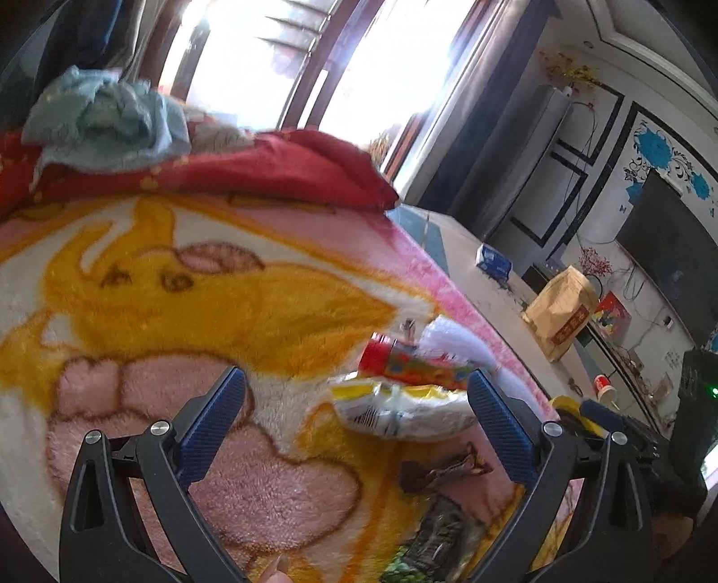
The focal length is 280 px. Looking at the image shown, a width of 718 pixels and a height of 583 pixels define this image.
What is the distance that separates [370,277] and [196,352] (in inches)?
8.02

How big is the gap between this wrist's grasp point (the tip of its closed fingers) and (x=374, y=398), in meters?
0.035

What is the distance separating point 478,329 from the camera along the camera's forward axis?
0.329 metres

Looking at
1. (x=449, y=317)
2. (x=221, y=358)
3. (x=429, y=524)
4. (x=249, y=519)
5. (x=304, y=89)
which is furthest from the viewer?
(x=304, y=89)

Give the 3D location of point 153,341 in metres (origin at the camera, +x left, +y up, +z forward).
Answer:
(0.131, -0.030, 0.140)

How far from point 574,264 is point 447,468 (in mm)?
2324

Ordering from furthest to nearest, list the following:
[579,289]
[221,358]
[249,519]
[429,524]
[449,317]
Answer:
[579,289] > [449,317] > [221,358] > [429,524] > [249,519]

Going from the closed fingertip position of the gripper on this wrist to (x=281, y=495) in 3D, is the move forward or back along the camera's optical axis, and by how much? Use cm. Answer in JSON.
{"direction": "back", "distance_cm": 1.9}

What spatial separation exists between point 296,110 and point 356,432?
60.80 inches

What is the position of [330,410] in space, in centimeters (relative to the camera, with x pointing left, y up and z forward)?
(1.8, -7.5, 16.6)

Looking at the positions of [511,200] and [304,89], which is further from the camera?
[511,200]

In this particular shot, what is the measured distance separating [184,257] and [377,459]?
0.220m

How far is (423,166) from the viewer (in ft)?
5.387

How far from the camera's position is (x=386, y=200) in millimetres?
466

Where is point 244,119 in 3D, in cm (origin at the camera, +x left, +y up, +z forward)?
(61.2, 94.7, 118.4)

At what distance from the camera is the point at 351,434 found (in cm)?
15.9

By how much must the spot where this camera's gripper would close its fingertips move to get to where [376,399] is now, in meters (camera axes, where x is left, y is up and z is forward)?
(-0.011, -0.026, 0.022)

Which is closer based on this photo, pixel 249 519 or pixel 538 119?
pixel 249 519

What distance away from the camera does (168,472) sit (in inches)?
1.77

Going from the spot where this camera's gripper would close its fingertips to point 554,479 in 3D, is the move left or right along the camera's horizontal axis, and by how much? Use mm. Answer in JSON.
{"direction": "right", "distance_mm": 49}

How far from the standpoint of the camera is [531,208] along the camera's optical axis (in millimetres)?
2005

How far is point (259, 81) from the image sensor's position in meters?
1.048

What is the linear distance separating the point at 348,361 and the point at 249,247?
0.148 meters

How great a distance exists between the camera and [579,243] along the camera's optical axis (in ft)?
5.577

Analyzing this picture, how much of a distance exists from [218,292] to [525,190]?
2.592m

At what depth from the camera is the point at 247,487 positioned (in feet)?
0.352

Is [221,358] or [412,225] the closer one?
[221,358]
